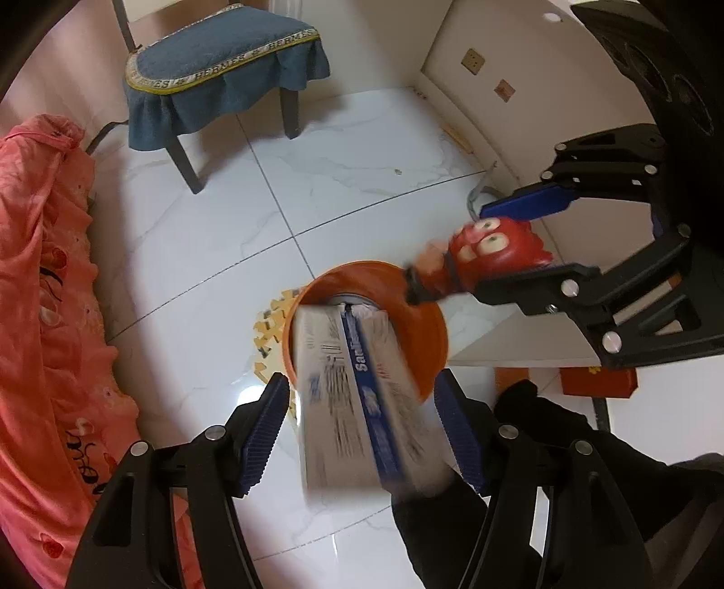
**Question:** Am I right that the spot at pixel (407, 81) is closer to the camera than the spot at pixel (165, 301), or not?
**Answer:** no

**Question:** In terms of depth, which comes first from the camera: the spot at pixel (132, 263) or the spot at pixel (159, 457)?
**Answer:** spot at pixel (159, 457)

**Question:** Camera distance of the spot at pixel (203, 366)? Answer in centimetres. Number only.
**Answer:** 60.9

